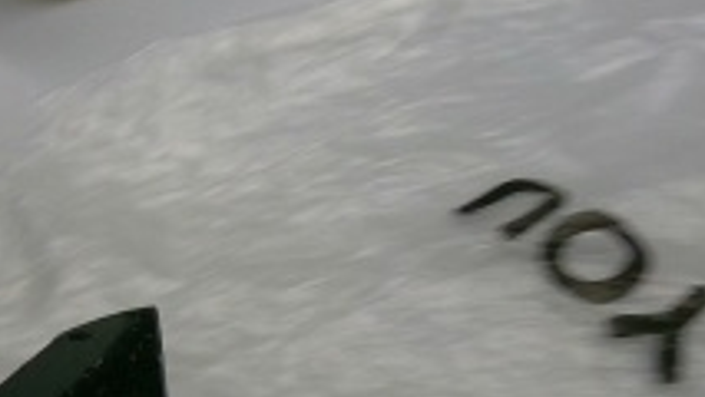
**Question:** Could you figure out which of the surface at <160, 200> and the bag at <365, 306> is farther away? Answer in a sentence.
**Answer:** The surface at <160, 200> is more distant.

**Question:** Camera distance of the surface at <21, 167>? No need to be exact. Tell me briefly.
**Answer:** About 230 millimetres from the camera.

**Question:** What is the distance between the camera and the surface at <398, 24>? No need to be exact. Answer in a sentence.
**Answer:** I'd estimate 259 millimetres.

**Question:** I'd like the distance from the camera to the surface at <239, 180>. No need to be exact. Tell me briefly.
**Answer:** 219 millimetres from the camera.

